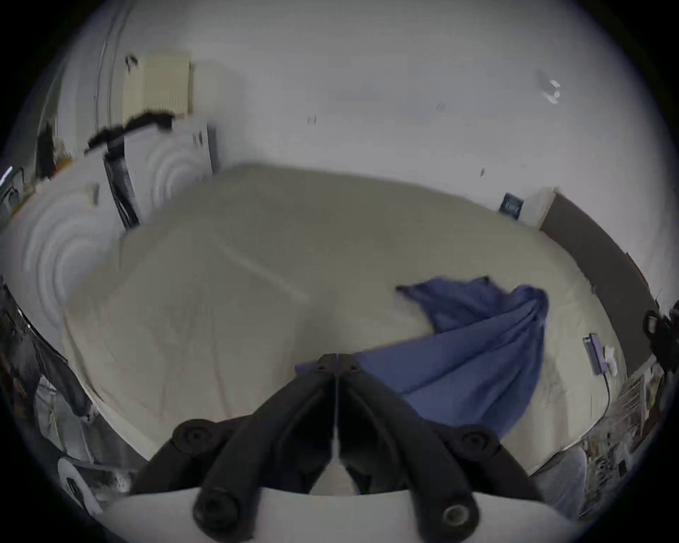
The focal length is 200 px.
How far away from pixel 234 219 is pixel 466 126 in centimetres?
115.6

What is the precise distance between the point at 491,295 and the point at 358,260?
29.7 cm

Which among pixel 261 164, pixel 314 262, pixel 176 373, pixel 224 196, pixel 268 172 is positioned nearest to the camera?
pixel 176 373

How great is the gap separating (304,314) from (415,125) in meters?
1.038

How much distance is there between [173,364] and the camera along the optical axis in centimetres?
20.5

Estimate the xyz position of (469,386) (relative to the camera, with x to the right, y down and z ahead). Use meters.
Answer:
(0.183, 0.160, 0.214)

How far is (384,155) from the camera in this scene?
3.023ft

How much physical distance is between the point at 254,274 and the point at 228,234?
0.168 m

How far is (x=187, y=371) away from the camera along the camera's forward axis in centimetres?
20.4

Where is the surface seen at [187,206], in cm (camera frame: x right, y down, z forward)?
(-53.1, -22.9, 54.2)

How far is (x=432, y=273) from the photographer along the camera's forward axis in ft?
1.331

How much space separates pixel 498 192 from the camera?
0.913 meters

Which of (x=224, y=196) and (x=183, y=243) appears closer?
(x=183, y=243)

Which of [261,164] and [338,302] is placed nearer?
[338,302]

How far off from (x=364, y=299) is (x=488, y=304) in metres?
0.262

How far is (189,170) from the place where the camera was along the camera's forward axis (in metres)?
0.755

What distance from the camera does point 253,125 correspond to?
2.845 ft

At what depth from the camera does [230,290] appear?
0.317m

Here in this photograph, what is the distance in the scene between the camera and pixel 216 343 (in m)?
0.245

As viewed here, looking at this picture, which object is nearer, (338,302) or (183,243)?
(338,302)

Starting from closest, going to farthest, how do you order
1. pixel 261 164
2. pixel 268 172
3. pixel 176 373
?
pixel 176 373
pixel 268 172
pixel 261 164

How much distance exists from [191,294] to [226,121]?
115.9 centimetres

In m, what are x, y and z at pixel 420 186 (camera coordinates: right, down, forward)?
(0.429, -0.461, 0.953)
